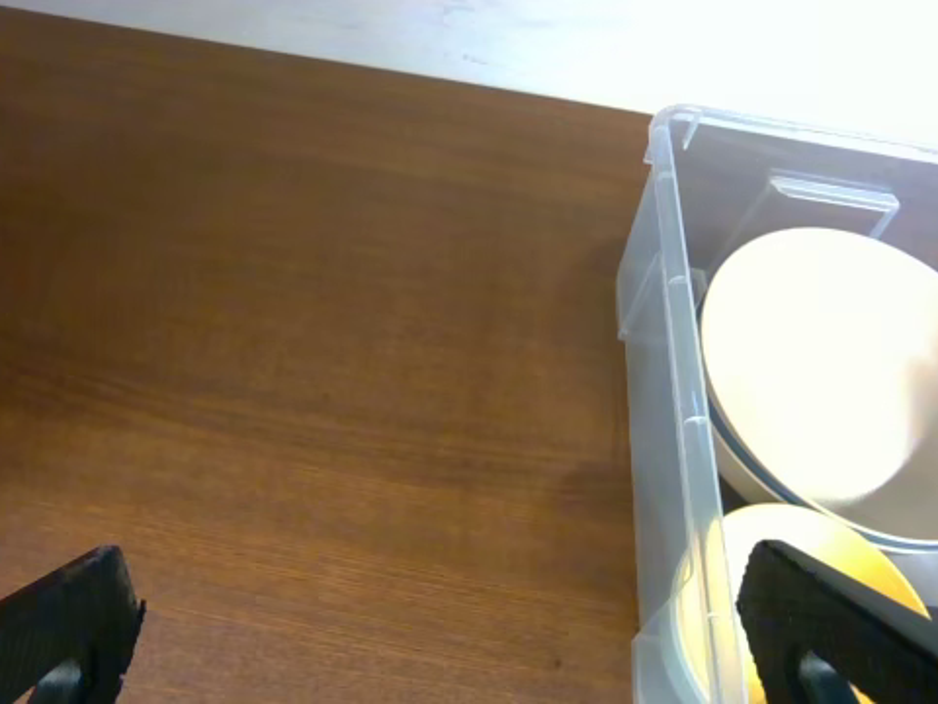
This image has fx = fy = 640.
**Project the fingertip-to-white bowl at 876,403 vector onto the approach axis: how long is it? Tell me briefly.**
About 29.1 centimeters.

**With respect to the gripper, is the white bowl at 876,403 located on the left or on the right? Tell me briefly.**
Should be right.

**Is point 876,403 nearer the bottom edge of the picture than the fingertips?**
No.

